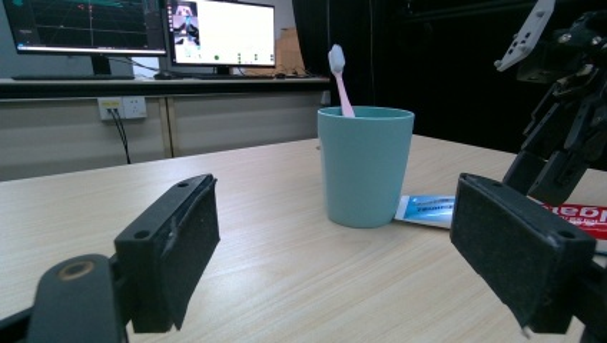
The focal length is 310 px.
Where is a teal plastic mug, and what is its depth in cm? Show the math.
Pixel: (365, 140)
Opposite edges: (322, 167), (405, 167)
Span in pixels = 405 - 322 = 83 px
Actual span ~ 7.2 cm
Distance from the camera = focal length * actual span / span in pixels = 310 * 7.2 / 83 = 26.9 cm
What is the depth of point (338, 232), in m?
0.275
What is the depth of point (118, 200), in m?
0.337
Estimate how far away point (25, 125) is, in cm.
107.9
